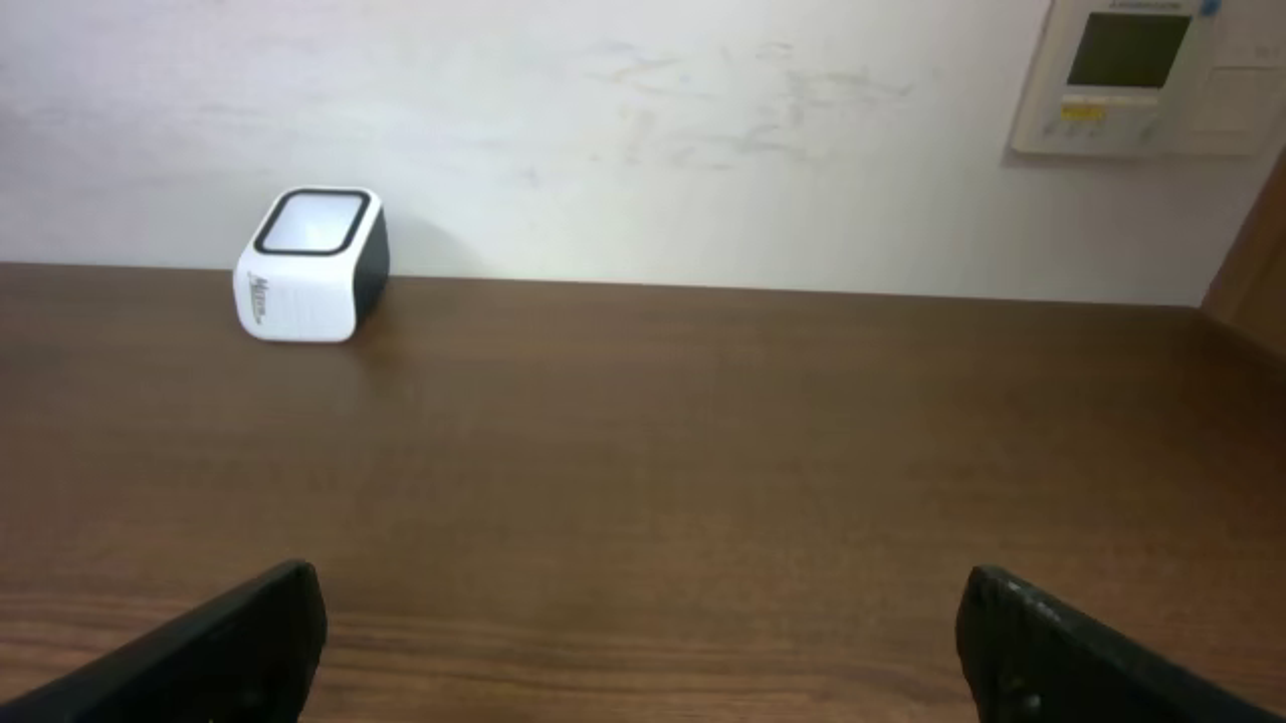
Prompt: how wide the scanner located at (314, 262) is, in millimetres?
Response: ~118 mm.

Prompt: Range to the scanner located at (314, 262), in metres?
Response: ~0.488 m.

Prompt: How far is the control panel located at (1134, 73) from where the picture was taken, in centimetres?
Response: ~54.4 cm.

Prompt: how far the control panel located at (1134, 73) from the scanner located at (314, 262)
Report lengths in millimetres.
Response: ~685 mm.

